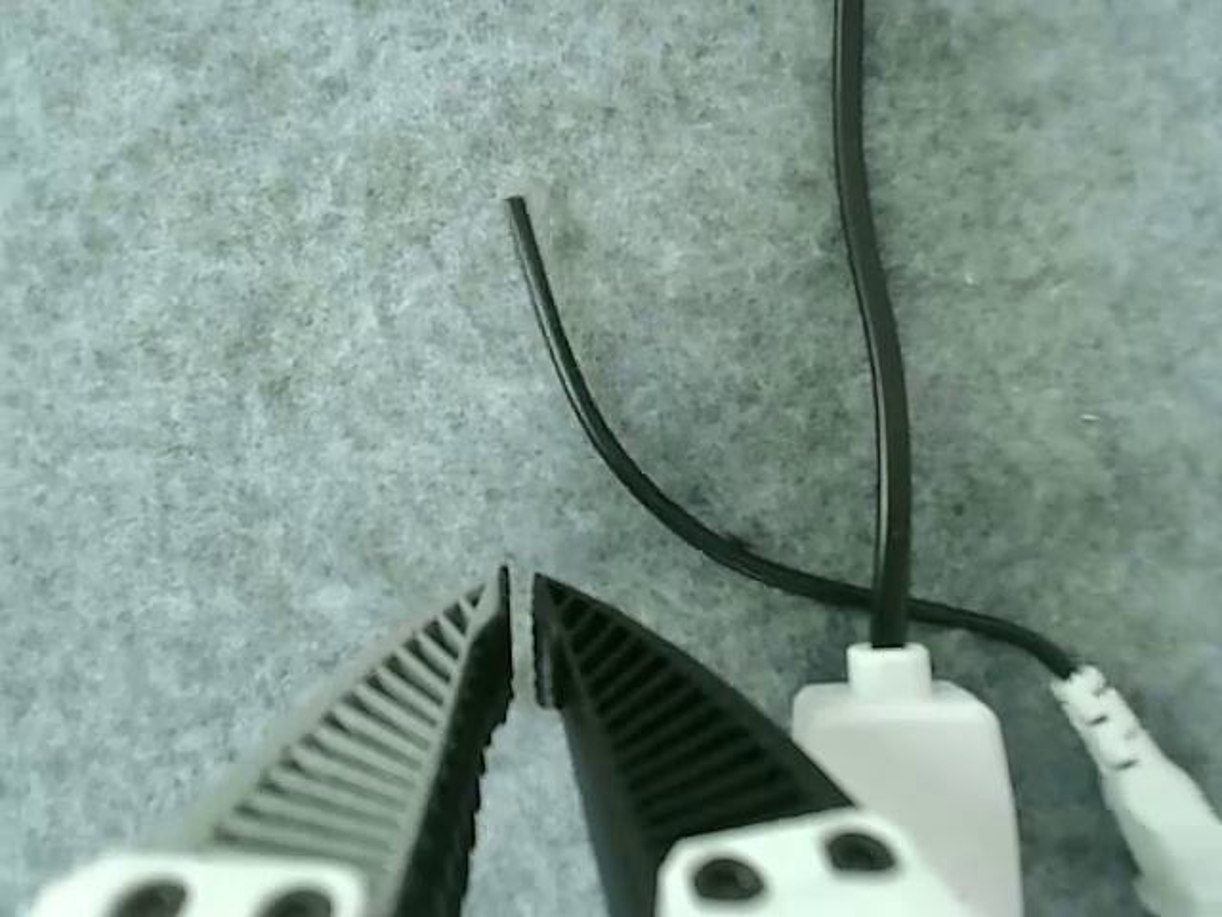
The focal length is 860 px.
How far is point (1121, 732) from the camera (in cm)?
12.1
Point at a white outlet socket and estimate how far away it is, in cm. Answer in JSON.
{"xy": [907, 755], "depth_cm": 11.6}
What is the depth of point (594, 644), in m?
0.109
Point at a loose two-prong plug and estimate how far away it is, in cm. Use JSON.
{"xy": [1158, 812], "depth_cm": 11.7}
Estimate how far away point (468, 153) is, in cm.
14.5
